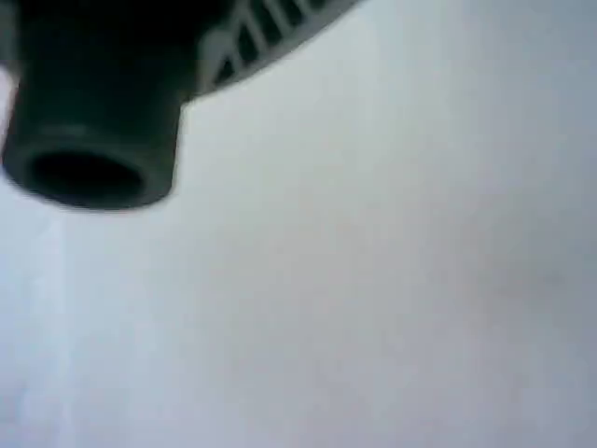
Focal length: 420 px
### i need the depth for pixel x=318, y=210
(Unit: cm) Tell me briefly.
I'd say 21.4 centimetres.

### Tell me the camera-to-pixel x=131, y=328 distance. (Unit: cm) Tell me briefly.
That's 21.6 centimetres.

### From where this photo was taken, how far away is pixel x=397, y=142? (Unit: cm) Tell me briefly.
Roughly 21.4 centimetres from the viewpoint.

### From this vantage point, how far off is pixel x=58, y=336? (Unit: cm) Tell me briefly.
About 21.8 centimetres from the camera.

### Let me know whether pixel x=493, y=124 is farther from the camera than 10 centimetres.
yes

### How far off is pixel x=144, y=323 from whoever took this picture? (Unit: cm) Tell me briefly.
Somewhere near 21.6 centimetres.

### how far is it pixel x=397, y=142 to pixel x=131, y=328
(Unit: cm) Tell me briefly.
About 16.6 centimetres apart.

